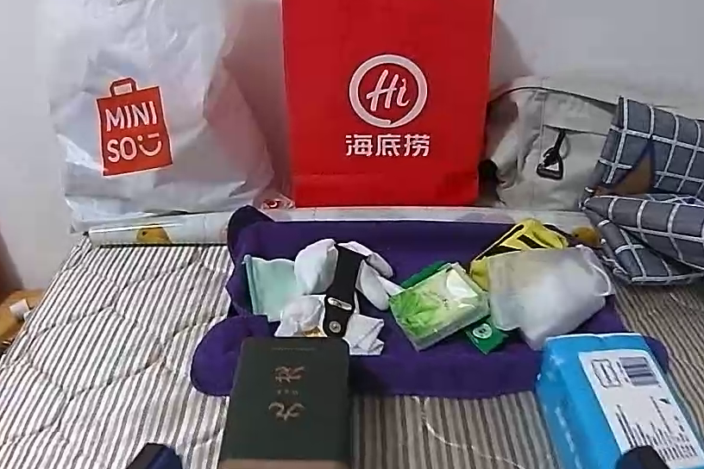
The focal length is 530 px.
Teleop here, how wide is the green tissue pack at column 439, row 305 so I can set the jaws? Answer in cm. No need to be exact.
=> 8 cm
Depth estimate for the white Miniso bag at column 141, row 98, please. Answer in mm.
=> 475 mm
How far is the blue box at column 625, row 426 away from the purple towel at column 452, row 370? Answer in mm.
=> 139 mm
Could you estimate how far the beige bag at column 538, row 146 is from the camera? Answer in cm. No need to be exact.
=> 62 cm
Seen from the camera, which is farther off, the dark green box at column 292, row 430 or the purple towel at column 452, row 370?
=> the purple towel
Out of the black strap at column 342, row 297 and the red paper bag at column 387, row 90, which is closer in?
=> the black strap
